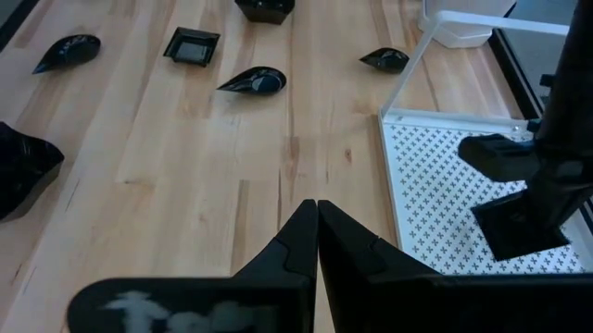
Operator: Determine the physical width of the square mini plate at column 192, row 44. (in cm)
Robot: approx. 6.0 cm
